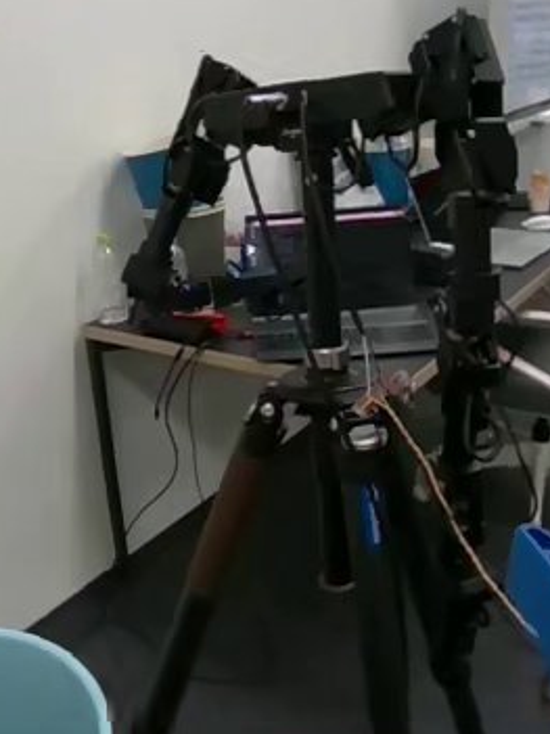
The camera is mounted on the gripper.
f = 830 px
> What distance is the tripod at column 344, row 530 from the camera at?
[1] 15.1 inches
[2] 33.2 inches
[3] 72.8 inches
2
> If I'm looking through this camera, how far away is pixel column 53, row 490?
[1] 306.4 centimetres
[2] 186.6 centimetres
2
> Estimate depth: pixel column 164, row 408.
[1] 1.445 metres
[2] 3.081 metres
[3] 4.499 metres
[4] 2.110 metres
4
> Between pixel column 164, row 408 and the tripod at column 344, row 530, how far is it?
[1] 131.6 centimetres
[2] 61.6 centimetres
1
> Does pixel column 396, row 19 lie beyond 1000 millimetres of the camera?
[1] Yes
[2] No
1
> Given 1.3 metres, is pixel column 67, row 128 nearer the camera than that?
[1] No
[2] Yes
1
